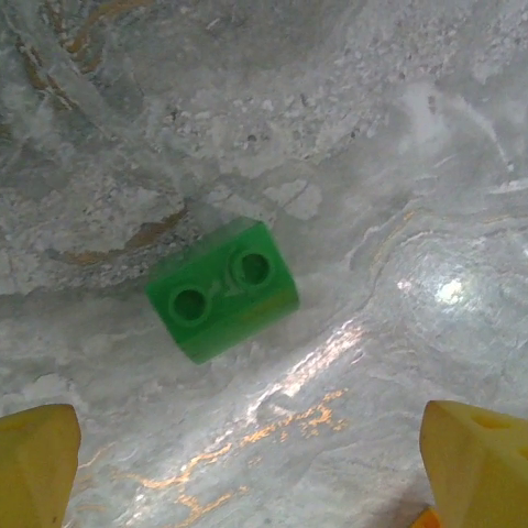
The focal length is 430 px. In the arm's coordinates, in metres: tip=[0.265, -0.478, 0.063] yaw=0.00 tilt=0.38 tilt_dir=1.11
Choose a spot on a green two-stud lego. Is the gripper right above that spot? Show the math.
Green two-stud lego: pixel (222, 288)
Going straight down, the gripper lands at: (225, 365)
Gap right in the picture: about -0.004 m
Gap up in the picture: about 0.030 m
Picture right, in the arm's axes = (cos(yaw), sin(yaw)) = (cos(0.00), sin(0.00)) = (1.000, 0.000)
Picture up, in the arm's axes = (-sin(yaw), cos(yaw)) = (0.000, 1.000)
Move = gap right * picture right + gap up * picture up = -0.004 * (1.000, 0.000) + 0.030 * (0.000, 1.000) = (-0.004, 0.030) m
New position = tip + move = (0.265, -0.478) + (-0.004, 0.030) = (0.261, -0.448) m
Length of the move = sqrt((-0.004)^2 + 0.030^2) = 0.030 m
Lined up (within 0.02 m)? 0.030 >= 0.02, so no
